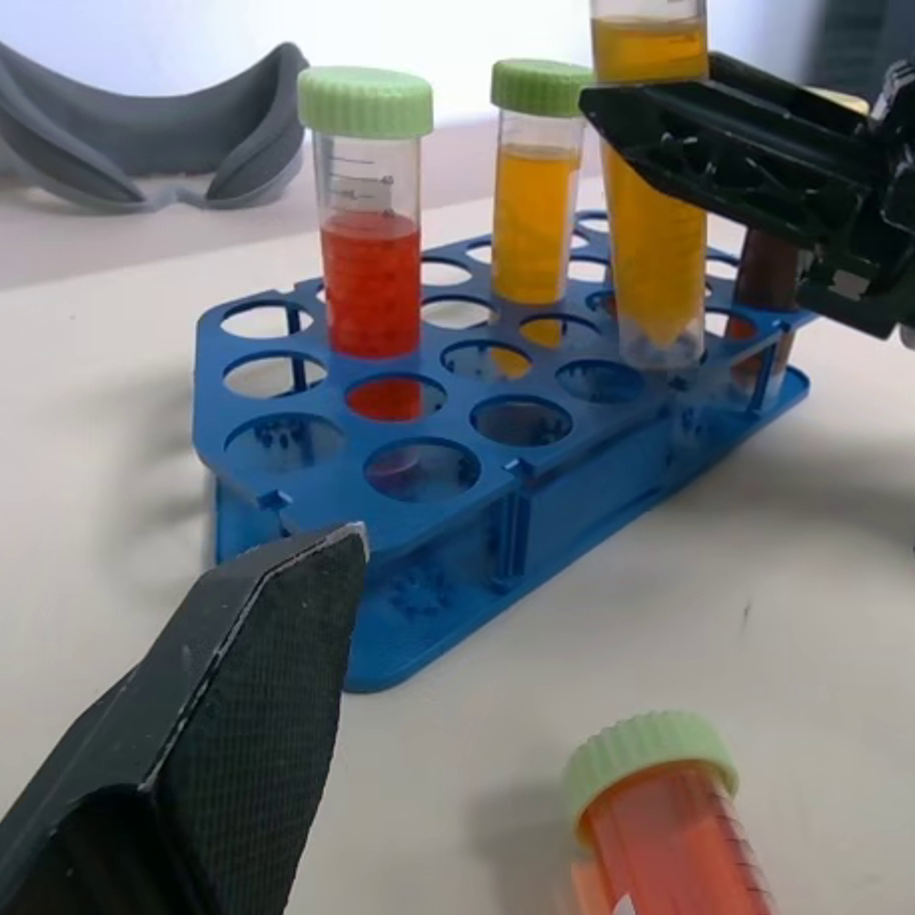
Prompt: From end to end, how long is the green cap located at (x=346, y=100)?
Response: About 3.2 cm.

